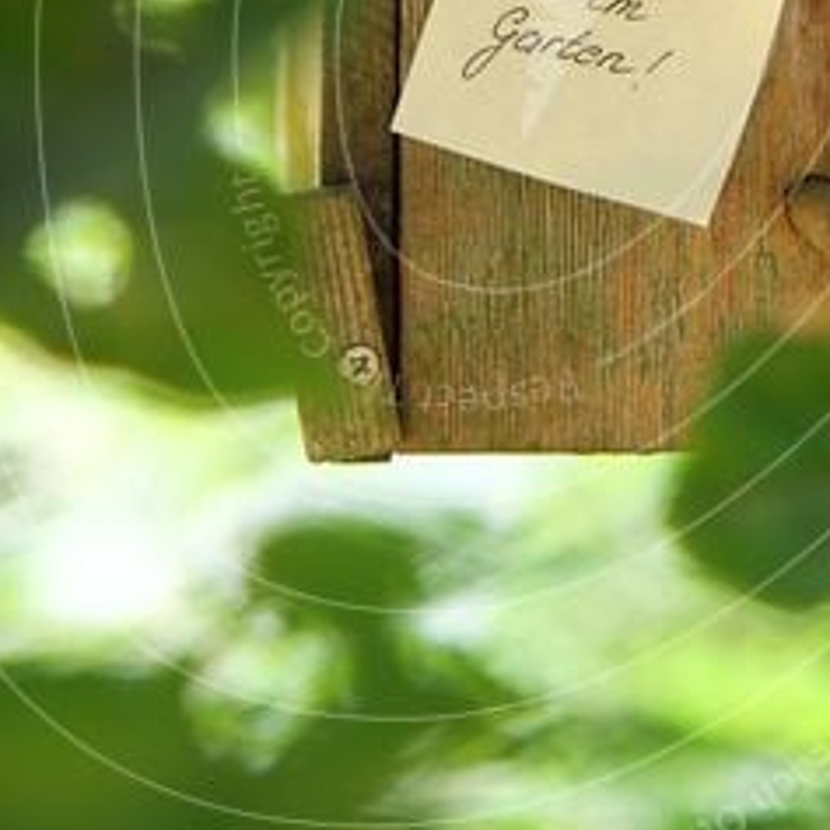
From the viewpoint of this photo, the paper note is 86.5 centimeters away.
